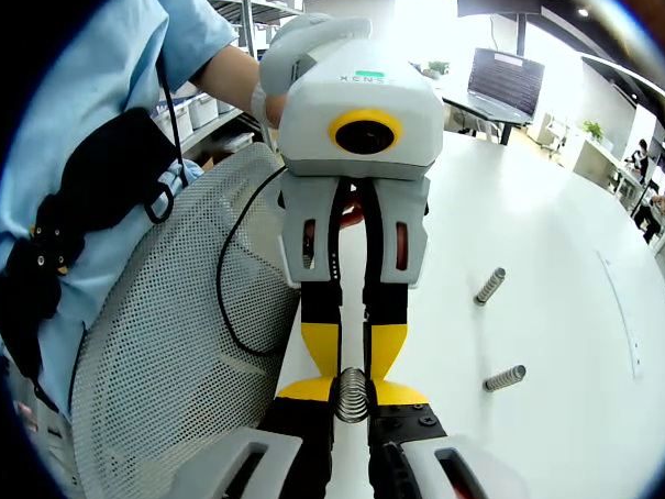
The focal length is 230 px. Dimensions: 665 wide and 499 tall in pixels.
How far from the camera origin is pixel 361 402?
0.088 meters

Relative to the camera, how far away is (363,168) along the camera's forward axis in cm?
11.2

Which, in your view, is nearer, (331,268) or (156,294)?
(331,268)

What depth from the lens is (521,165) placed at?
46.7 centimetres

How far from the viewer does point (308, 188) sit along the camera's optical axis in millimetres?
127

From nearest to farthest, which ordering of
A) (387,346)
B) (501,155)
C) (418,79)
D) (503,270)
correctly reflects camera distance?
(418,79), (387,346), (503,270), (501,155)

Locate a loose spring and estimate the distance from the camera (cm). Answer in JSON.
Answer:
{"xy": [353, 397], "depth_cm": 9.0}

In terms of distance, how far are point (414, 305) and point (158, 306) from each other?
0.259 m

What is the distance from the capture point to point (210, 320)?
198mm

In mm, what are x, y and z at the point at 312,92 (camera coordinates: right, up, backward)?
(-8, 55, -68)

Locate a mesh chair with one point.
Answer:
(173,351)

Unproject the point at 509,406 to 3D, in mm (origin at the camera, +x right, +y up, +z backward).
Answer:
(178, -156, -144)

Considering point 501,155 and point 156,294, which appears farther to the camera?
point 501,155

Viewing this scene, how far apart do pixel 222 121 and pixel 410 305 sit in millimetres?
1679

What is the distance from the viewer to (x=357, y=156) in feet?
0.324

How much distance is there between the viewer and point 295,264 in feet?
0.408

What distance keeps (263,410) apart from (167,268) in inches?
6.92

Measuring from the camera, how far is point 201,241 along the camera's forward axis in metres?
0.209

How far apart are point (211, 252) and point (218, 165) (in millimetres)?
97
